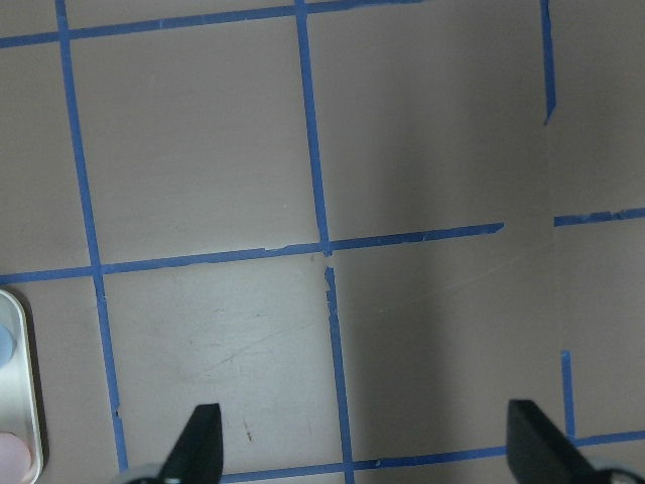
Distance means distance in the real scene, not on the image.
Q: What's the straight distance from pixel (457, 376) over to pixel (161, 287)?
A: 326 mm
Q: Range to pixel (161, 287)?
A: 487 mm
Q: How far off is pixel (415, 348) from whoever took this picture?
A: 494 mm
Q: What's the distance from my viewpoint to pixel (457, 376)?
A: 496 mm
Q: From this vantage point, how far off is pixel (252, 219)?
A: 483 mm
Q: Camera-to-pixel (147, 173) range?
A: 478 mm
